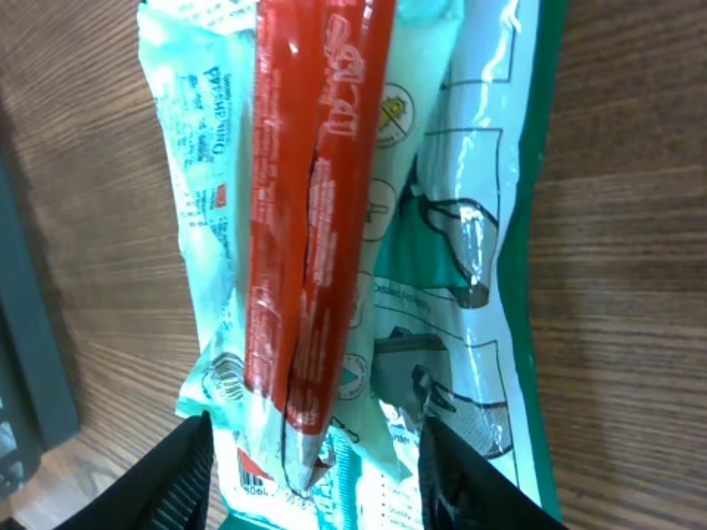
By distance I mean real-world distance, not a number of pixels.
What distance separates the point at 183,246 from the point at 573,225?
125 mm

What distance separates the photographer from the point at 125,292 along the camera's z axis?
0.808 feet

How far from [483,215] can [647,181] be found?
3.4 cm

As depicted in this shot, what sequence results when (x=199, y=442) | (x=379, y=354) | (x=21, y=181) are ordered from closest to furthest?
(x=199, y=442), (x=379, y=354), (x=21, y=181)

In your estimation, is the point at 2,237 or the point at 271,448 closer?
the point at 271,448

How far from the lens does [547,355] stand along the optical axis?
0.126 metres

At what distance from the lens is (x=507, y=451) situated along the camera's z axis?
11.6cm

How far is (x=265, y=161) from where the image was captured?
0.092 meters

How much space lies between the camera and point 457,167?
10.4 centimetres

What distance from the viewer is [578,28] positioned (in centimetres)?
10.3

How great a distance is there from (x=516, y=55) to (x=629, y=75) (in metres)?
0.024

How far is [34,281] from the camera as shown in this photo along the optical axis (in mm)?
314

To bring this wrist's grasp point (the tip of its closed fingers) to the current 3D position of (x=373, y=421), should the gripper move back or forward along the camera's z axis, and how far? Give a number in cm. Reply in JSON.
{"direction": "forward", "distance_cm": 2.6}

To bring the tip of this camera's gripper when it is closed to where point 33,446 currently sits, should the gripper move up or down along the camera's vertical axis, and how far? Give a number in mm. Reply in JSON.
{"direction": "down", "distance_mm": 90}

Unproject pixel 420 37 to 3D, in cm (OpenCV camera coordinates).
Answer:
(1.3, -4.4, 9.4)

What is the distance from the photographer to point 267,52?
86 millimetres

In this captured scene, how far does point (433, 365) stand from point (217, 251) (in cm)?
8.0

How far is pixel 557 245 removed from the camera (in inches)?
4.61

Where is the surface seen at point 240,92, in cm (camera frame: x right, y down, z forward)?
(-2.5, -3.8, 10.3)

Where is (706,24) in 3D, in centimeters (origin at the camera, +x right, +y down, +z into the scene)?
(6.4, -4.4, 9.2)

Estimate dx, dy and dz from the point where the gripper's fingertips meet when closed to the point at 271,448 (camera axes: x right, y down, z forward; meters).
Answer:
(-0.011, 0.007, 0.014)

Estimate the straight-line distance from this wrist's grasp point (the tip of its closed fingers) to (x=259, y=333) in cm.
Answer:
2.5

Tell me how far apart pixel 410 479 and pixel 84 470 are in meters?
0.338

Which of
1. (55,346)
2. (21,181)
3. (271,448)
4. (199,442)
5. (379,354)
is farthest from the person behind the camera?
(55,346)

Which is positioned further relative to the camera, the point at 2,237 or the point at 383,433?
the point at 2,237

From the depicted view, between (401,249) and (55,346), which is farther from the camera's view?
(55,346)
